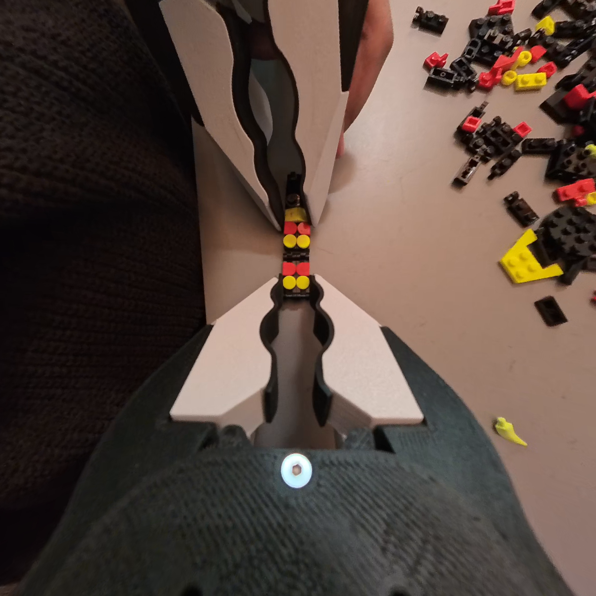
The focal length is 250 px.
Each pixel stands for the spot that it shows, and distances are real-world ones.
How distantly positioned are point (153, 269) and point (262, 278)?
0.061 m

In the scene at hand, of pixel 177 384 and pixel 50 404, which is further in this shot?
pixel 50 404

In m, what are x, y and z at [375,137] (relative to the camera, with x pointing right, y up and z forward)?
(0.051, 0.105, 0.163)

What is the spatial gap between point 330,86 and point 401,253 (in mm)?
94

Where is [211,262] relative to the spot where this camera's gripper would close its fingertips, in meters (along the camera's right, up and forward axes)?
(-0.056, 0.008, 0.010)

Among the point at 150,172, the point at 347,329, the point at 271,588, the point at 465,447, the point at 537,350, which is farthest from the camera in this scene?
the point at 537,350

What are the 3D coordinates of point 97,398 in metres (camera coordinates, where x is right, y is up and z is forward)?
(-0.093, -0.047, 0.116)

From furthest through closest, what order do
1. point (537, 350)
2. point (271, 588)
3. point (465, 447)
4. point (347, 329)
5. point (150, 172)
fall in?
point (537, 350) > point (150, 172) > point (347, 329) > point (465, 447) > point (271, 588)

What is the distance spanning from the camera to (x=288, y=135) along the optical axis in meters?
0.167

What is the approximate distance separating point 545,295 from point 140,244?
0.734 feet

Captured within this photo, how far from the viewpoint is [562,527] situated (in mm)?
135

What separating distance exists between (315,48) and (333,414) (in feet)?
0.427

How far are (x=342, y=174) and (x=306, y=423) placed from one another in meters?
0.157

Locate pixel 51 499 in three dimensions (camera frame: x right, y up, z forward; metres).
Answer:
(-0.115, -0.094, 0.117)

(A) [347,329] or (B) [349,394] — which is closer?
(B) [349,394]

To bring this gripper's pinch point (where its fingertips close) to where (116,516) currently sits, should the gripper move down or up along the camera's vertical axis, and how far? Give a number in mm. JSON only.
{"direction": "down", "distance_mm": 53}

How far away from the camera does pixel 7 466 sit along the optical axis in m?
0.101

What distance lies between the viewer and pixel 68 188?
0.288 ft

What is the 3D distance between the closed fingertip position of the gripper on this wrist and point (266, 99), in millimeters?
110

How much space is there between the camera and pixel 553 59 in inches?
6.20

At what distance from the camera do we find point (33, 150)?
7.9 cm

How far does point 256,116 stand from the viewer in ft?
0.474

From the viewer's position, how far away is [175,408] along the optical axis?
0.065 metres

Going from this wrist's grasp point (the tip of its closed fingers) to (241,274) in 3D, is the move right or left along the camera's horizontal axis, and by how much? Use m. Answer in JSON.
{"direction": "left", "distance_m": 0.037}

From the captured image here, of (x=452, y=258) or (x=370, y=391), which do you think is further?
(x=452, y=258)

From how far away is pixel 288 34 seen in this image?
93 mm

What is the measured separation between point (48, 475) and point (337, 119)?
19.9 cm
